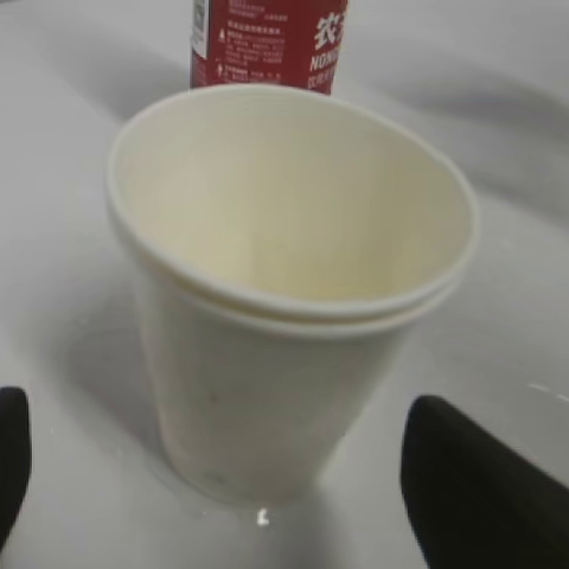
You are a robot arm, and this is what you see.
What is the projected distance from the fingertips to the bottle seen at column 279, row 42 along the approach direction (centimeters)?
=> Projected onto the approach axis, the distance from the fingertips to the bottle seen at column 279, row 42 comes to 13.0 cm.
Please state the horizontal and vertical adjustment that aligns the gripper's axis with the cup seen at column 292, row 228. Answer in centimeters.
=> The alignment correction needed for the cup seen at column 292, row 228 in the tool frame is 1.9 cm to the right and 2.5 cm up.
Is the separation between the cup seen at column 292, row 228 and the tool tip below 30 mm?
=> No
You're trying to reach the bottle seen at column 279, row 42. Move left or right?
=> Relative to the gripper, the bottle seen at column 279, row 42 is on the right.
